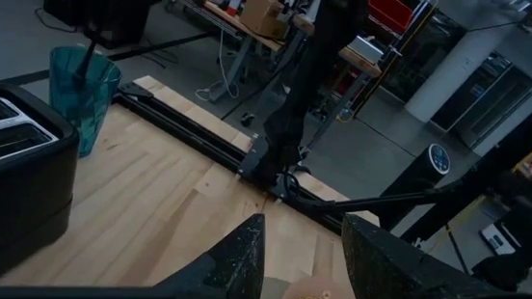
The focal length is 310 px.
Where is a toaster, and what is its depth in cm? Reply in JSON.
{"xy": [23, 140], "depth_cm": 30.4}
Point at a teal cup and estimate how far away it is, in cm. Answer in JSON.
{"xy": [81, 95], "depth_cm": 44.0}
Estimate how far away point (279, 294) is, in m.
0.522
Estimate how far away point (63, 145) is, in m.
0.319
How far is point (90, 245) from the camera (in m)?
0.420
